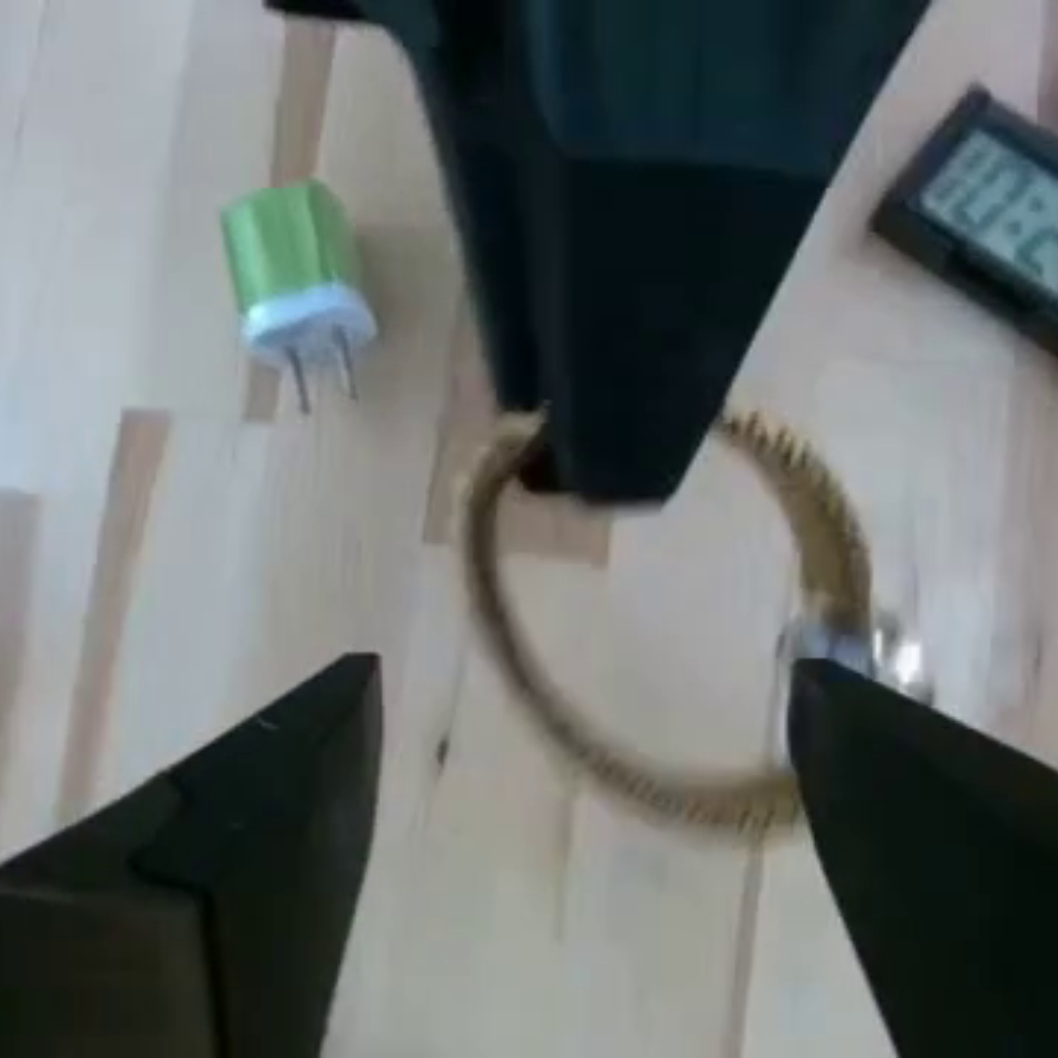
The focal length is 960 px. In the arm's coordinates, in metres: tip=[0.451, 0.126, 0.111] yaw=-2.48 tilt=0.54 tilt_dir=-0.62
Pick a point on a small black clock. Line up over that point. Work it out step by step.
Small black clock: pixel (1021, 221)
Going straight down, the gripper lands at: (631, 687)
Offset right in the picture ≈ 0.088 m
Offset up in the picture ≈ 0.101 m
Picture right, in the arm's axes = (cos(yaw), sin(yaw)) = (cos(-2.48), sin(-2.48)) = (-0.789, -0.614)
Picture up, in the arm's axes = (-sin(yaw), cos(yaw)) = (0.614, -0.789)
Move = offset right · picture right + offset up · picture up = 0.088 · (-0.789, -0.614) + 0.101 · (0.614, -0.789) = (-0.007, -0.134) m
Target = tip + move = (0.451, 0.126) + (-0.007, -0.134) = (0.444, -0.008) m
Distance to move = √((-0.007)² + (-0.134)²) = 0.134 m
Lined up to begin with (within 0.02 m)? 0.134 ≥ 0.02, so no
